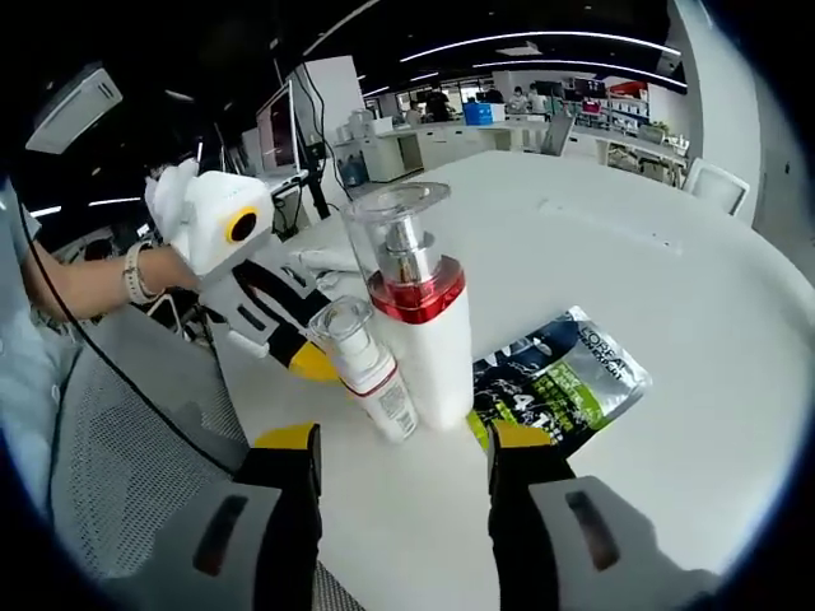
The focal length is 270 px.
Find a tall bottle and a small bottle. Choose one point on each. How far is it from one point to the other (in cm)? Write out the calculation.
Tall bottle: pixel (417, 285), depth: about 10.8 cm
Small bottle: pixel (363, 362), depth: about 12.3 cm
Offset in the image plane: about 4.2 cm
Depth offset = 12.3 - 10.8 = 1.5 cm
Distance = sqrt(offset in the image plane^2 + depth offset^2) = sqrt(4.2^2 + 1.5^2) = 4.5 cm
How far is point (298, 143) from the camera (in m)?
0.510
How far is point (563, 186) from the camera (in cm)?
51.8
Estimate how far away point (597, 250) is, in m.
0.308
